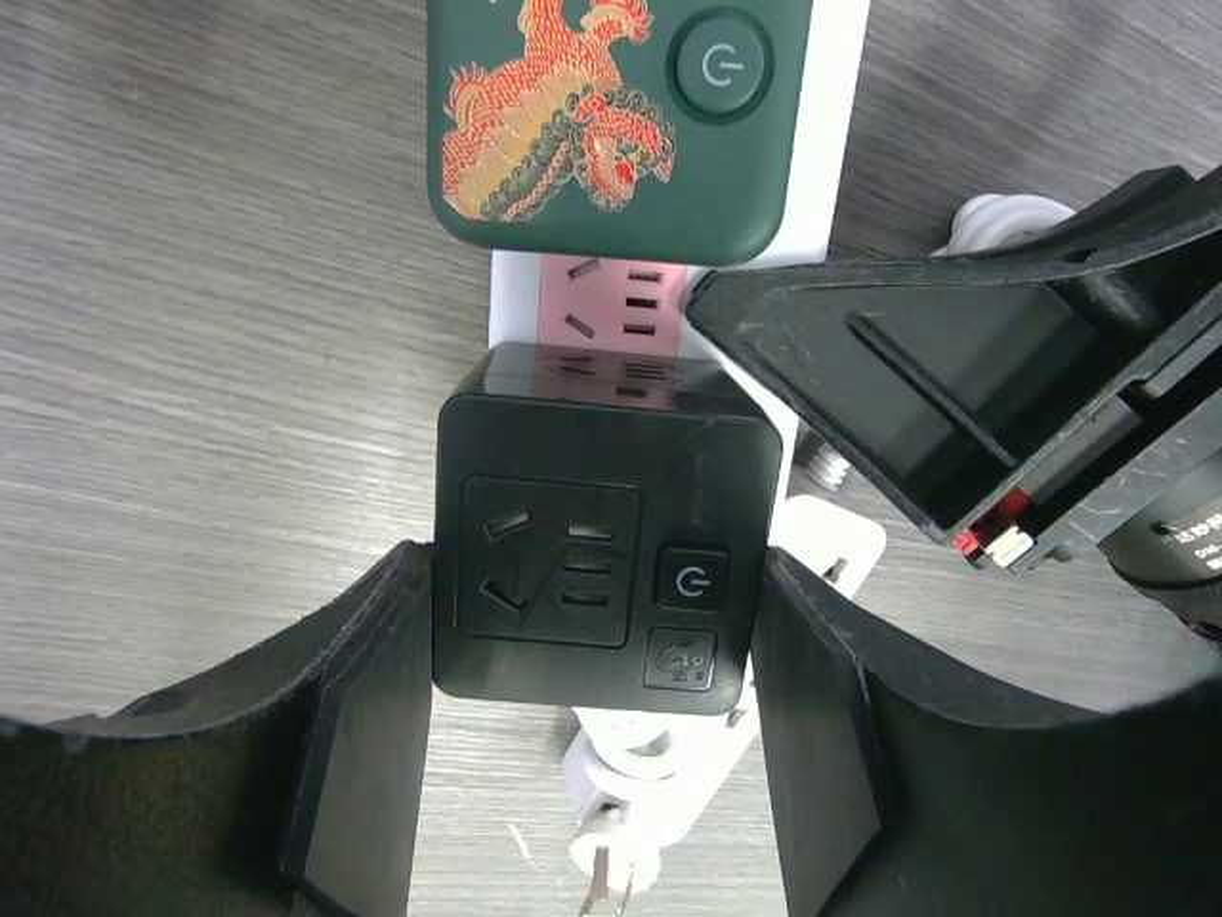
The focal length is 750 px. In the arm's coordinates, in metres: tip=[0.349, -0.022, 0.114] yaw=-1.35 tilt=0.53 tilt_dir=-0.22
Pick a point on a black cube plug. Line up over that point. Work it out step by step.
Black cube plug: pixel (608, 478)
Going straight down, the gripper lands at: (596, 554)
Gap right in the image: about -0.002 m
Gap up in the image: about 0.024 m
Image right, in the arm's axes = (cos(yaw), sin(yaw)) = (cos(-1.35), sin(-1.35)) = (0.219, -0.976)
Image up, in the arm's axes = (-sin(yaw), cos(yaw)) = (0.976, 0.219)
Move = gap right * image right + gap up * image up = -0.002 * (0.219, -0.976) + 0.024 * (0.976, 0.219) = (0.023, 0.007) m
New position = tip + move = (0.349, -0.022) + (0.023, 0.007) = (0.372, -0.015) m
Length of the move = sqrt(0.023^2 + 0.007^2) = 0.024 m
Lined up before moving (within 0.02 m)? 0.024 >= 0.02, so no
